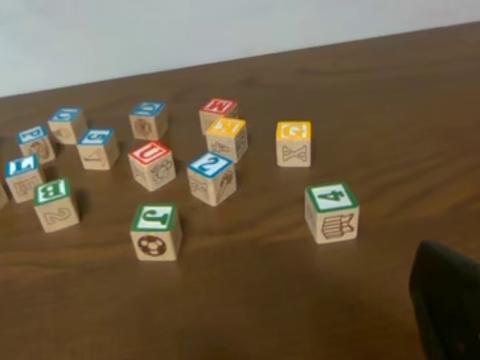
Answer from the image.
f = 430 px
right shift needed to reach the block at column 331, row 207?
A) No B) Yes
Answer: B) Yes
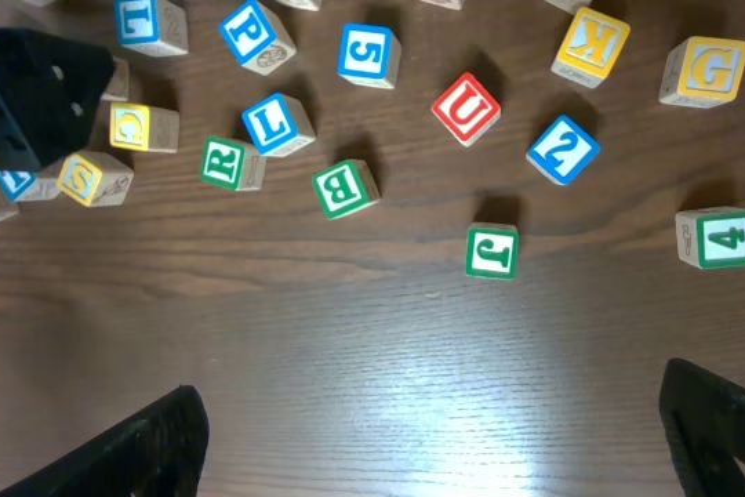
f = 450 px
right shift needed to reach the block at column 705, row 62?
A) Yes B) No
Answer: A) Yes
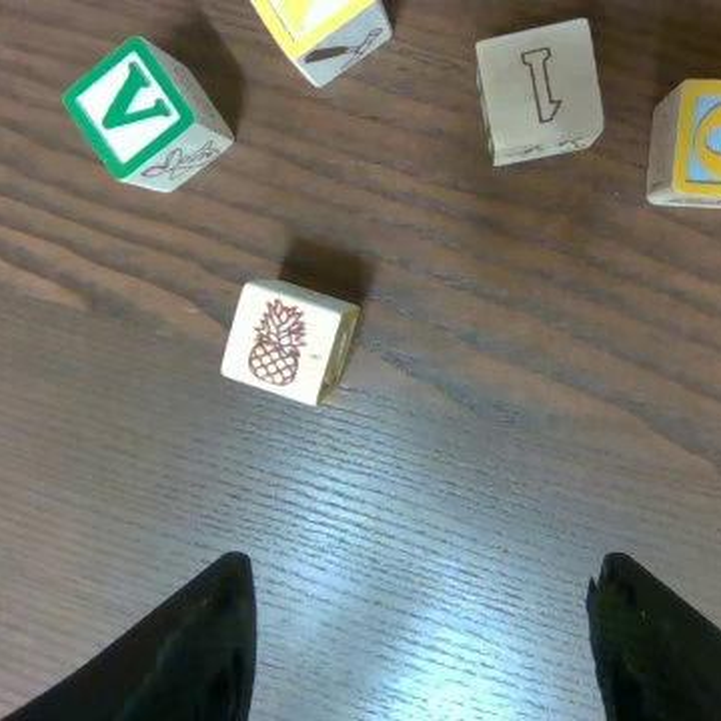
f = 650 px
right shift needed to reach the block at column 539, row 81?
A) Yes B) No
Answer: A) Yes
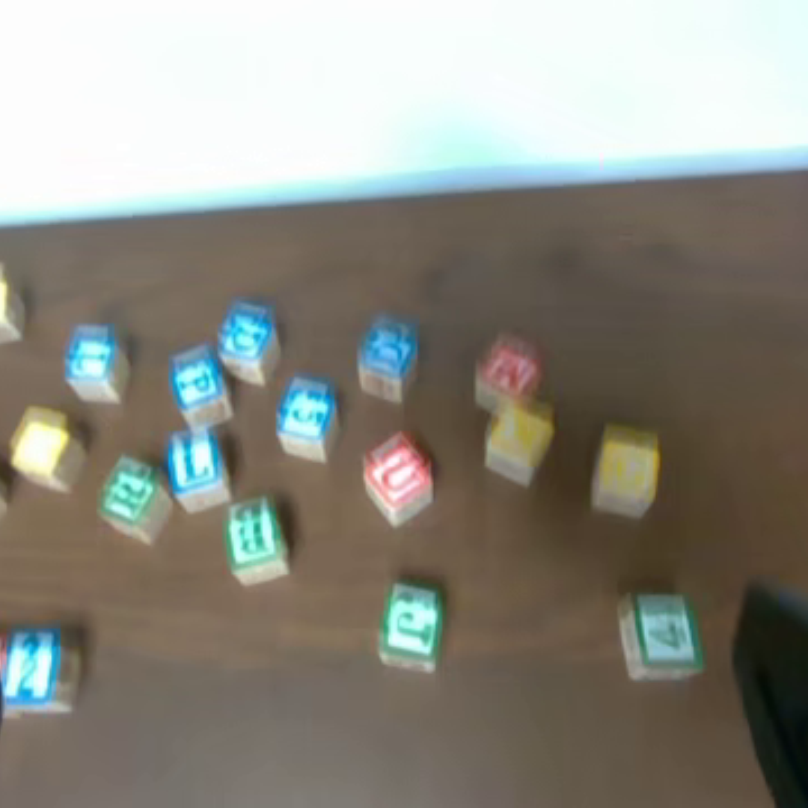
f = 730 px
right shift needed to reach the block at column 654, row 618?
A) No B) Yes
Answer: B) Yes
